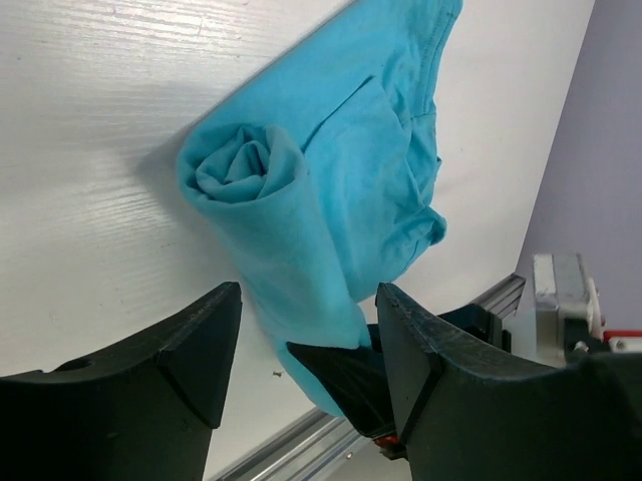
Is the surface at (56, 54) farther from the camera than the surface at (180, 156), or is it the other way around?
surface at (180, 156)
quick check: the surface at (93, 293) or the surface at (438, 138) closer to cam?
surface at (93, 293)
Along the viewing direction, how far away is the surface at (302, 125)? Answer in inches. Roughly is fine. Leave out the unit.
9
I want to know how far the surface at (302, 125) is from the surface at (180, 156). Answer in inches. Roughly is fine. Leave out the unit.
3
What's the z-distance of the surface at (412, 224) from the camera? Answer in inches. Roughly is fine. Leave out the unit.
14
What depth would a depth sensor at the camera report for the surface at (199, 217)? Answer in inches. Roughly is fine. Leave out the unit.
9
